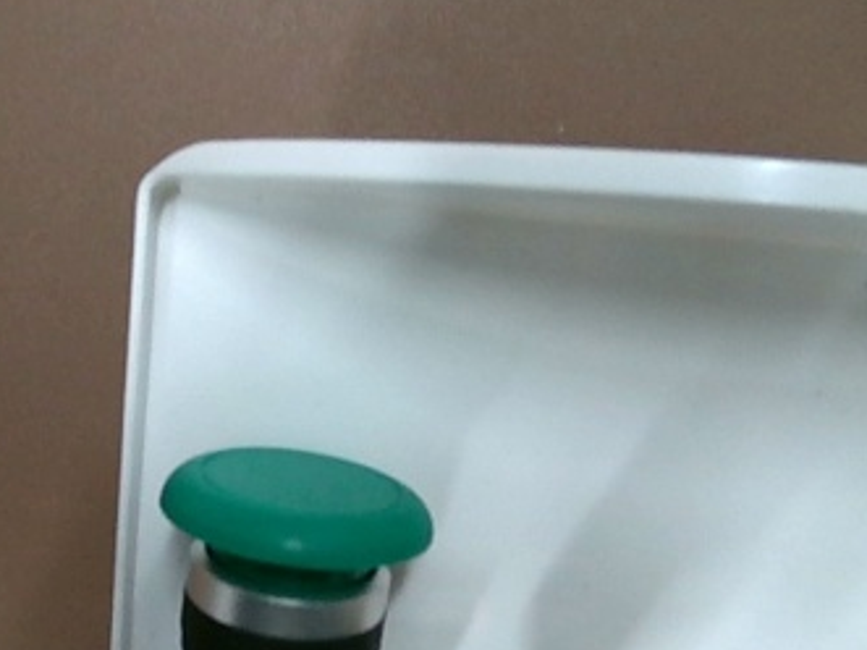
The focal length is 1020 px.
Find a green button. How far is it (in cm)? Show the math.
Location: (276, 507)
Edge pixels: (162, 487), (431, 532)
Size in pixels = sqrt((431 - 162)^2 + (532 - 487)^2) = 273 px
Real size: about 3.6 cm
Distance from the camera = focal length * real size / size in pixels = 1020 * 3.6 / 273 = 13.5 cm
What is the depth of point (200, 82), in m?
0.23
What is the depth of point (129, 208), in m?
0.23
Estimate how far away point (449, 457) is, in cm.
16.3
